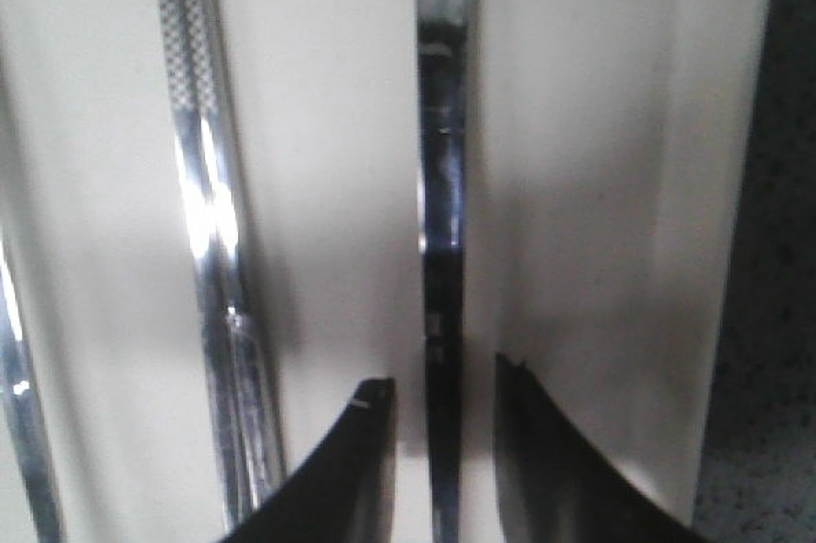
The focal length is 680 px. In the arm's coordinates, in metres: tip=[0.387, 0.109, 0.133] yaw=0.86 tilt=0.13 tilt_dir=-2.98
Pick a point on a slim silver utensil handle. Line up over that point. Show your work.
Slim silver utensil handle: pixel (242, 408)
Spot straight below the gripper: (458, 396)
Gap right in the image ≈ -0.043 m
Gap up in the image ≈ -0.004 m
Image right, in the arm's axes = (cos(yaw), sin(yaw)) = (cos(0.86), sin(0.86)) = (0.652, 0.758)
Image up, in the arm's axes = (-sin(yaw), cos(yaw)) = (-0.758, 0.652)
Move = gap right * image right + gap up * image up = -0.043 * (0.652, 0.758) + (-0.004) * (-0.758, 0.652) = (-0.025, -0.035) m
Target = tip + move = (0.387, 0.109) + (-0.025, -0.035) = (0.362, 0.074) m
Length of the move = sqrt((-0.025)^2 + (-0.035)^2) = 0.043 m
Lined up already (within 0.02 m)? 0.043 >= 0.02, so no
